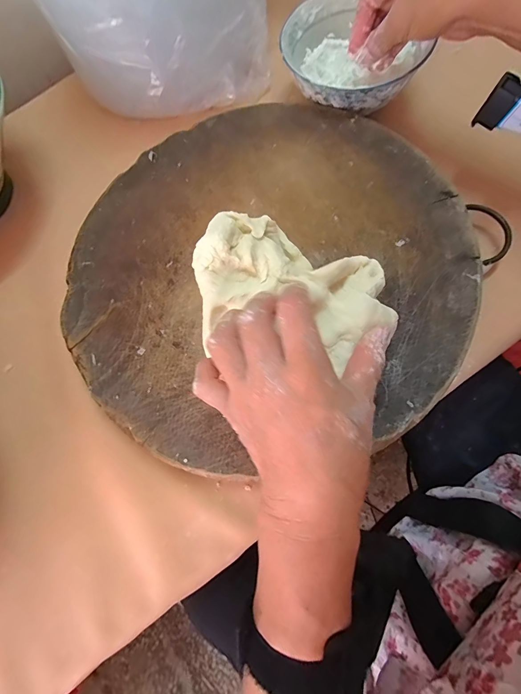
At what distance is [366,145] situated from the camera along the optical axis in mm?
320

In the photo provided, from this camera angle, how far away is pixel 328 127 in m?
0.330

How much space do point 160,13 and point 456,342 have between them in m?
0.396

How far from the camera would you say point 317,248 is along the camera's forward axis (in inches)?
11.60

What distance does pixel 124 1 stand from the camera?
301 mm

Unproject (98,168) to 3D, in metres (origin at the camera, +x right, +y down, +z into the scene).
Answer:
(-0.205, -0.225, 0.425)

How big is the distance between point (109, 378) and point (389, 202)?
28.9 centimetres

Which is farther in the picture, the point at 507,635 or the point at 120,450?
the point at 120,450

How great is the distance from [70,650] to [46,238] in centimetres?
41.3

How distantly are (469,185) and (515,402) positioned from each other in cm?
24.4

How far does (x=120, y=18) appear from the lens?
0.314 meters

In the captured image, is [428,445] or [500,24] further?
[428,445]

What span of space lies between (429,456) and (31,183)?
602 mm

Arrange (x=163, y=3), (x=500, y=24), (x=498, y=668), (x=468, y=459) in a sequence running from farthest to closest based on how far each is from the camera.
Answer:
(x=468, y=459) → (x=163, y=3) → (x=500, y=24) → (x=498, y=668)

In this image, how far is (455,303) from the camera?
26.8 cm

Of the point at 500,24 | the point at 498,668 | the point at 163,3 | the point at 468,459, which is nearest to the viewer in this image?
the point at 498,668

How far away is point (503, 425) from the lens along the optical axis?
374 mm

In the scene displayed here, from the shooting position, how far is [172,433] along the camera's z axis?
265 millimetres

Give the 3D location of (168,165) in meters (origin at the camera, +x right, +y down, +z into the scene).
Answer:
(-0.093, -0.183, 0.340)

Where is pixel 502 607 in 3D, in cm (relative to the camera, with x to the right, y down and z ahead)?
(14.1, 15.2, 19.6)

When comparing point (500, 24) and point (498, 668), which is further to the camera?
point (500, 24)

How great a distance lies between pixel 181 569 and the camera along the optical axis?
0.896 ft

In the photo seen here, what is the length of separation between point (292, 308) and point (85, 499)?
0.825 ft
